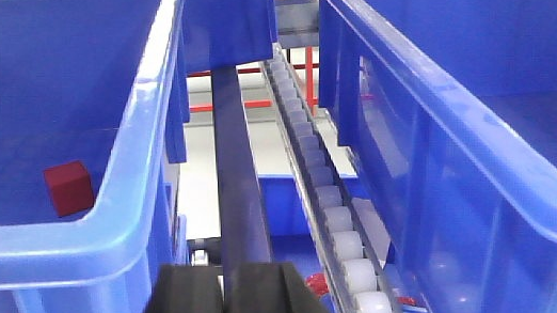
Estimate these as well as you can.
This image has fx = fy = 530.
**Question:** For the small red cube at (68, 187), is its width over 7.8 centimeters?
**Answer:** No.

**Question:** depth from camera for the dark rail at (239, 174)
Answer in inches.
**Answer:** 19.5 inches.

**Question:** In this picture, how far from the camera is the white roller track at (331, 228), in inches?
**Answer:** 18.2 inches.

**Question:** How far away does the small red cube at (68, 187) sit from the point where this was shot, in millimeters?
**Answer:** 486 millimeters.

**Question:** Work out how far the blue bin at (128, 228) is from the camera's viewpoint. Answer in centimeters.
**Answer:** 17.8 centimeters.

